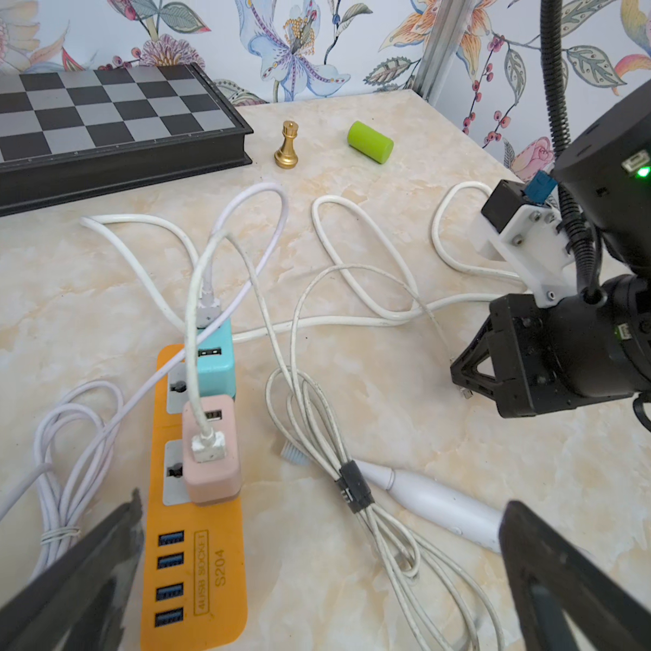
Would an arrow drawn from the gripper pointing toward the orange power strip at (196, 600) aim to the right or left? -> left
Which side of the teal charger at (217, 383) is its near side to the gripper, right or left, as the camera sees it? -> right
Scanning the photo from top to bottom, do you reach the orange power strip at (196, 600) after the teal charger at (217, 383)? -> yes
